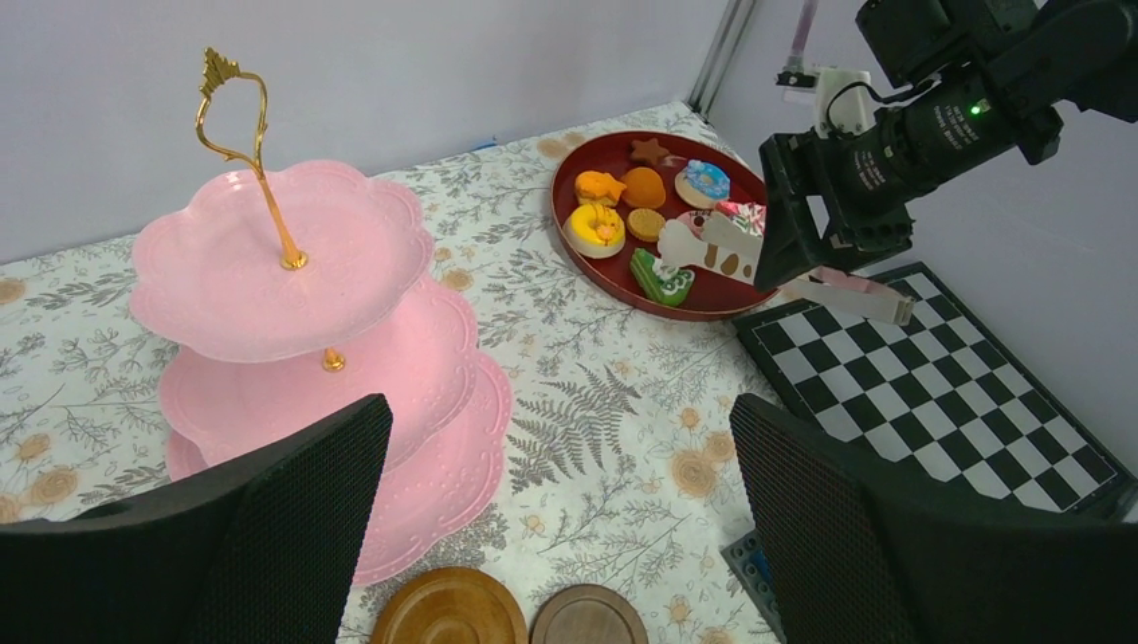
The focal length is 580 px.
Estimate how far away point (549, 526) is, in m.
0.47
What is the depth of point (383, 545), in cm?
42.7
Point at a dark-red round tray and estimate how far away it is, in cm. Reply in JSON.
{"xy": [721, 295], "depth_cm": 64.8}
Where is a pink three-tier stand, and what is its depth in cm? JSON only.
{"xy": [306, 311], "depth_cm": 30.2}
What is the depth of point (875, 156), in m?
0.38
